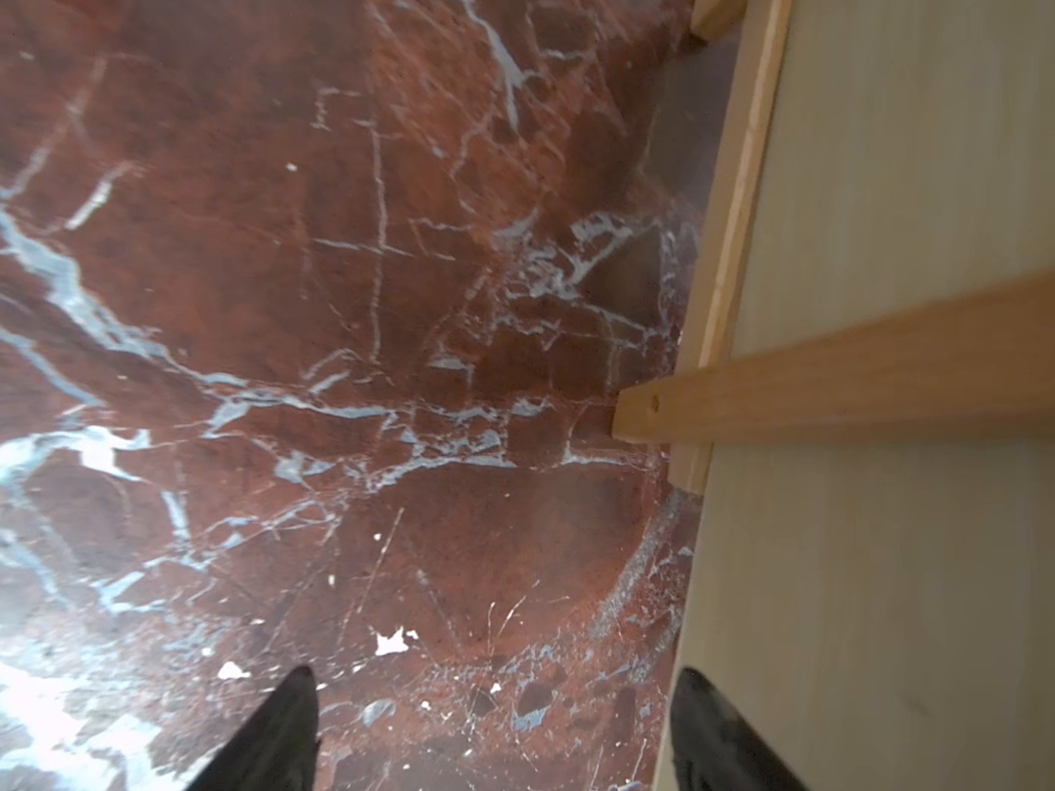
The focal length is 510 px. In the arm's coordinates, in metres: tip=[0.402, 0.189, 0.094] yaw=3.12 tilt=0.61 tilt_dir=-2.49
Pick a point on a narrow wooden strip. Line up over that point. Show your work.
Narrow wooden strip: at (767, 20)
Where the gripper would land: (373, 537)
Gap right in the picture ≈ 0.118 m
Gap up in the picture ≈ 0.159 m
Picture right, in the arm's axes = (cos(yaw), sin(yaw)) = (cos(3.12), sin(3.12)) = (-1.000, 0.022)
Picture up, in the arm's axes = (-sin(yaw), cos(yaw)) = (-0.022, -1.000)
Move = gap right · picture right + gap up · picture up = 0.118 · (-1.000, 0.022) + 0.159 · (-0.022, -1.000) = (-0.121, -0.156) m
New position = tip + move = (0.402, 0.189) + (-0.121, -0.156) = (0.281, 0.033) m
Length of the move = √((-0.121)² + (-0.156)²) = 0.197 m
Already lined up (within 0.02 m)? 0.197 ≥ 0.02, so no
